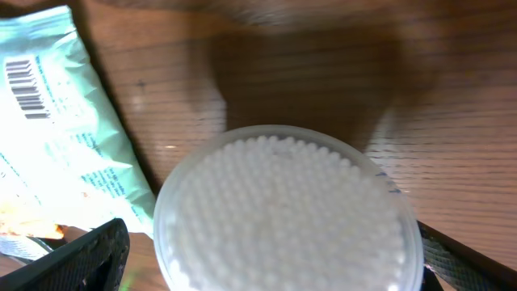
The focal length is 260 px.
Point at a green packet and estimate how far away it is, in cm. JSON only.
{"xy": [73, 177], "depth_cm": 13.1}
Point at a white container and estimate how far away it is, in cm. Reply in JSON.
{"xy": [223, 254], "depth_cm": 7.7}
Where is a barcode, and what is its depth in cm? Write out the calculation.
Location: (22, 73)
Edges: (18, 59), (34, 119)
Size in pixels = √((34 - 18)² + (119 - 59)²) = 62 px
Actual size ≈ 2.5 cm
Depth = focal length · actual size / size in pixels = 260 · 2.5 / 62 = 10.5 cm
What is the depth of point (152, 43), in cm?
10.5
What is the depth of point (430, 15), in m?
0.079
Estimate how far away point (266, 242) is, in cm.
7.8
